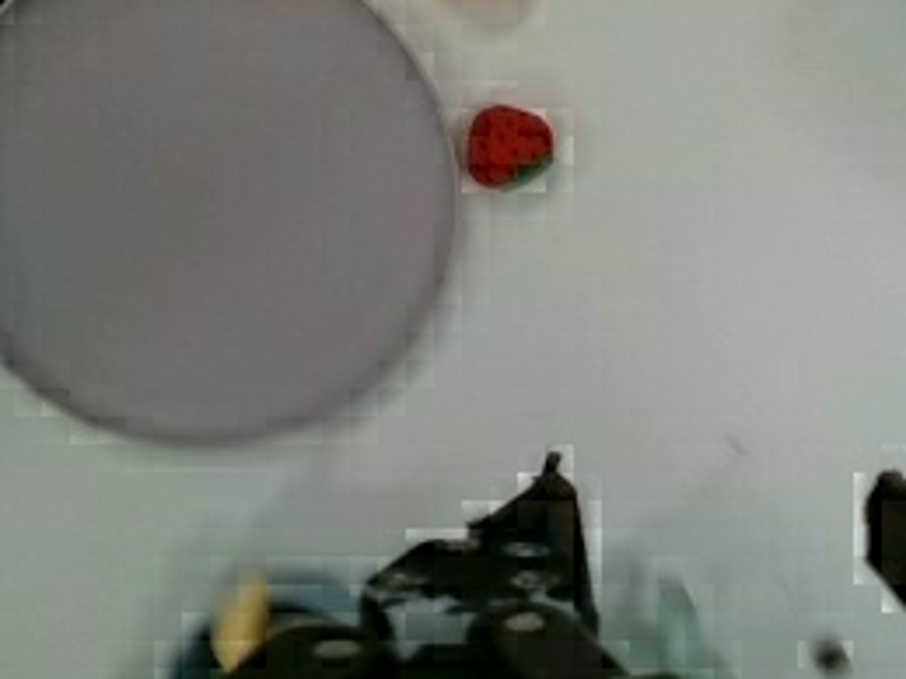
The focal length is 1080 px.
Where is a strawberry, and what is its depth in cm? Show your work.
Position in the image: (508, 145)
Endpoints: (466, 147), (554, 147)
Apparent size = 554 - 466 = 88 px
Actual size: about 4.3 cm
Distance = focal length * actual size / apparent size = 1080 * 4.3 / 88 = 52.8 cm
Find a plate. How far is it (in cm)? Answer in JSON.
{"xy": [190, 183], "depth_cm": 52.0}
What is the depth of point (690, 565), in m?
0.536
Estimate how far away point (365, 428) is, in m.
0.542
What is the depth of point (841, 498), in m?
0.536
